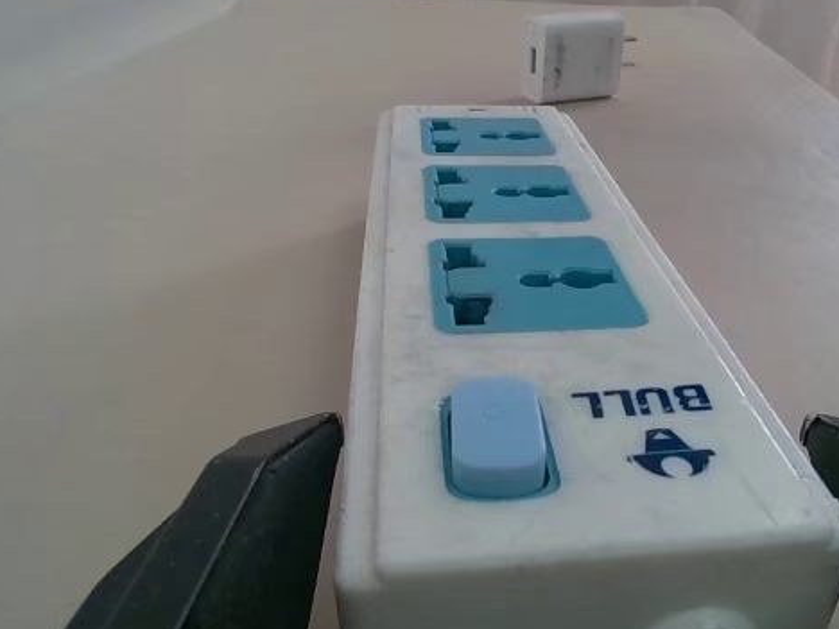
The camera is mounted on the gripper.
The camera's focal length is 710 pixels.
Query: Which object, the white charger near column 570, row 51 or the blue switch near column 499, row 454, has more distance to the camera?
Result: That's the white charger.
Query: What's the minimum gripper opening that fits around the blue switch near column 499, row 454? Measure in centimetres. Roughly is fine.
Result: The blue switch near column 499, row 454: about 1 centimetre.
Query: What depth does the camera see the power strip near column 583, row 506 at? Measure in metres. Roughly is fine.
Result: Around 0.08 metres.
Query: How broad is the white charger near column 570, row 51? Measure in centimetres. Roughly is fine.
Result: Something like 4 centimetres.
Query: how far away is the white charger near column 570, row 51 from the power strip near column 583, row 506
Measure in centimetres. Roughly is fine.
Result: That's roughly 27 centimetres.
